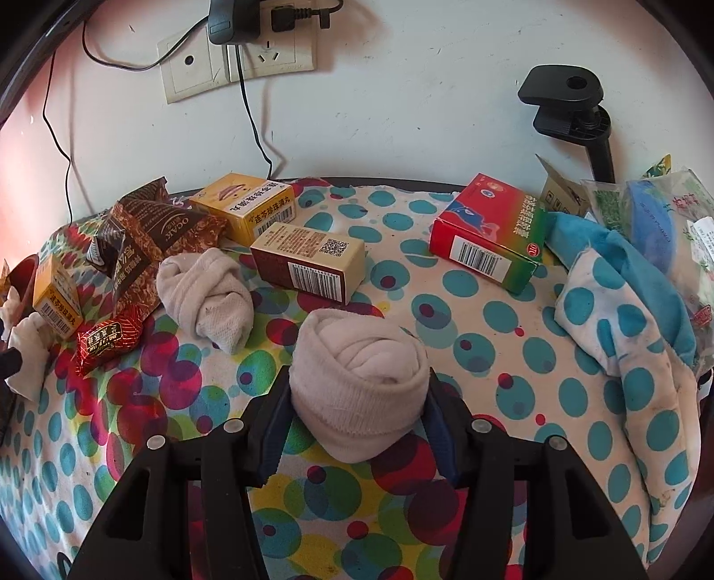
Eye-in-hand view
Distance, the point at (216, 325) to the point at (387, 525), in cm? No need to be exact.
Best guess: 14 cm.
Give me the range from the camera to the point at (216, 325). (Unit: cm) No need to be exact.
The depth is 14 cm.
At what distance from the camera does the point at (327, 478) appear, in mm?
110 mm or so.
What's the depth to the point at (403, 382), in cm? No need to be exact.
Approximately 9 cm.
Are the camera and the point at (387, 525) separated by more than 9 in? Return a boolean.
False
